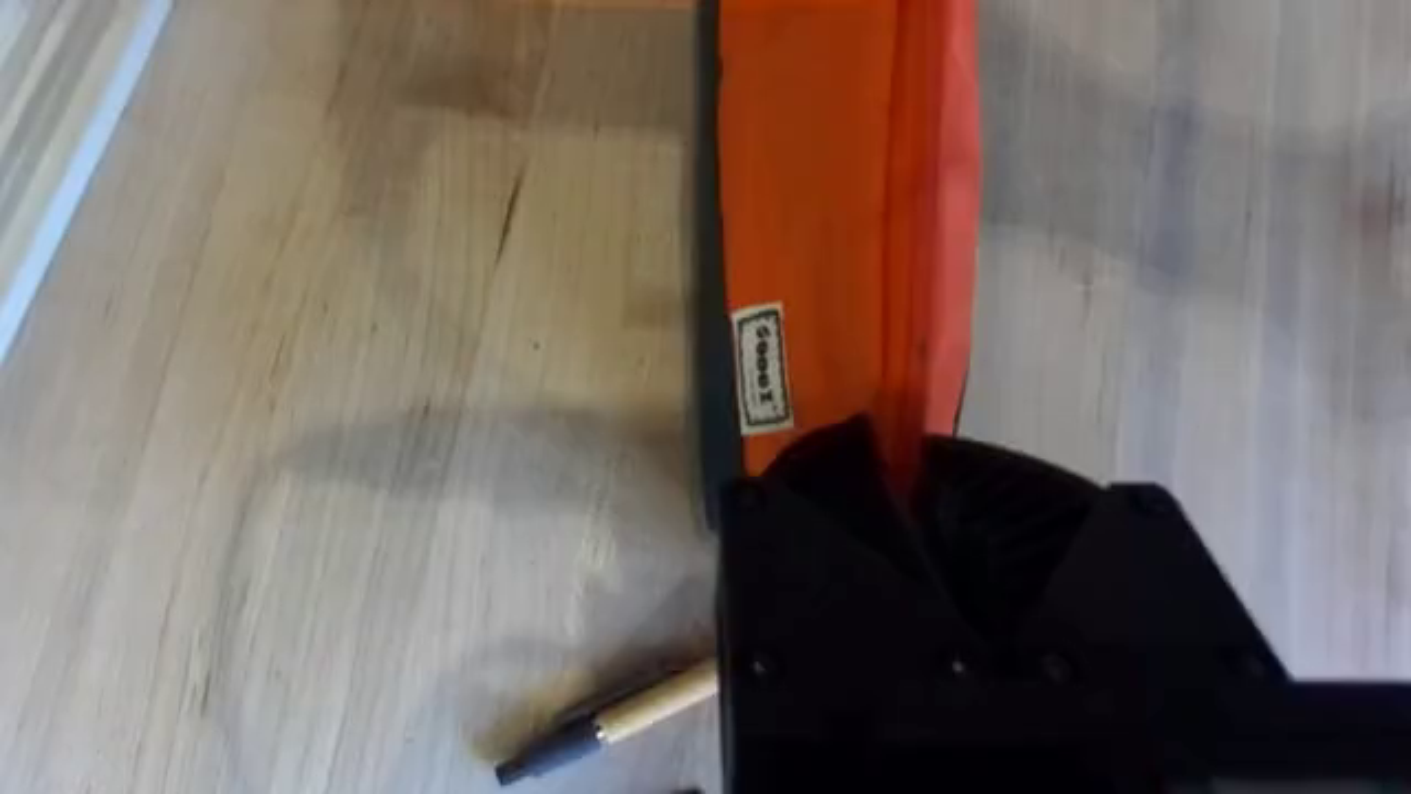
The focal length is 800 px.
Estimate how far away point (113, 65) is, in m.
0.26
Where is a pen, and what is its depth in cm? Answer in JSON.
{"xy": [607, 724], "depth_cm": 24.4}
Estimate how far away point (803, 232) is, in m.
0.22
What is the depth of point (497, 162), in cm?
27.8
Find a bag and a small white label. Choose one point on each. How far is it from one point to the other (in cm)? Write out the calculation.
Bag: at (827, 199), depth ≈ 21.4 cm
Small white label: at (759, 367), depth ≈ 23.0 cm
Gap in the image plane ≈ 4.7 cm
Depth gap = 23.0 - 21.4 = 1.6 cm
Distance = sqrt(gap in the image plane^2 + depth gap^2) = sqrt(4.7^2 + 1.6^2) = 5.0 cm
